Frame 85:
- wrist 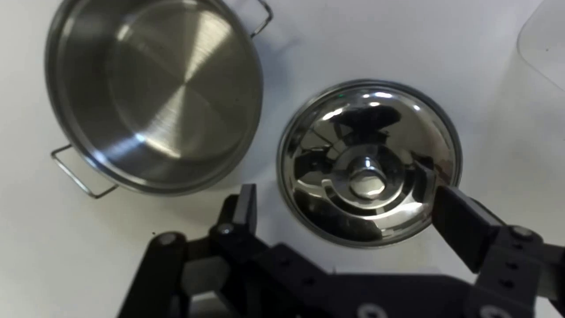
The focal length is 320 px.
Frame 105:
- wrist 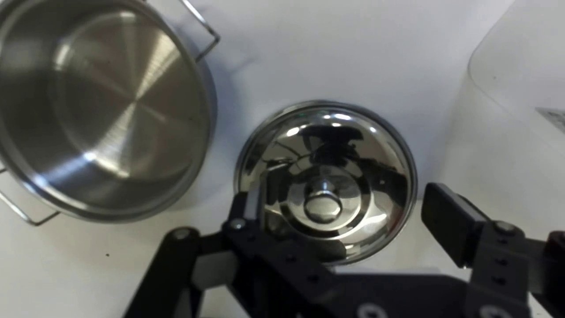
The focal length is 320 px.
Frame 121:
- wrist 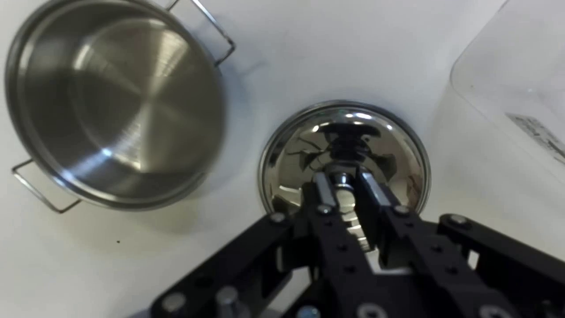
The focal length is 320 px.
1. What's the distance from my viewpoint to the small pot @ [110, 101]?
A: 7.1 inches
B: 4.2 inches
A: 7.1 inches
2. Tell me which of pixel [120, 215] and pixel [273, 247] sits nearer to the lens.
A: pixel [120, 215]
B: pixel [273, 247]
B: pixel [273, 247]
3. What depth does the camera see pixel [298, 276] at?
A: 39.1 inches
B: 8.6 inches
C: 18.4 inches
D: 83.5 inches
B: 8.6 inches
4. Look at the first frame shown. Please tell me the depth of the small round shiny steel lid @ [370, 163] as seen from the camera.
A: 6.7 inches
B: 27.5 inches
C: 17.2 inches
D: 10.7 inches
A: 6.7 inches
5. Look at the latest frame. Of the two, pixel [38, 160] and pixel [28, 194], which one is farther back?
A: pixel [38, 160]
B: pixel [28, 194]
B: pixel [28, 194]
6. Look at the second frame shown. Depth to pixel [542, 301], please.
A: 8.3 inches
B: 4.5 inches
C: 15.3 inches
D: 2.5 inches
B: 4.5 inches
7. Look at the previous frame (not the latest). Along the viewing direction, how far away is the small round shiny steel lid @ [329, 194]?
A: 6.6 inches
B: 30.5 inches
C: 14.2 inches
A: 6.6 inches
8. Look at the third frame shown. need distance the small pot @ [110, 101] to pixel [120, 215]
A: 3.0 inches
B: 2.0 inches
A: 3.0 inches
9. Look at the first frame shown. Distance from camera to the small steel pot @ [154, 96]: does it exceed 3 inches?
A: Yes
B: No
A: Yes
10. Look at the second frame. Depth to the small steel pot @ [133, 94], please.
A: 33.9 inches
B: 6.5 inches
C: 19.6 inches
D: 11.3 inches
B: 6.5 inches
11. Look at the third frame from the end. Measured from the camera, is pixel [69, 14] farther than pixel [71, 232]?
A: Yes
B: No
B: No
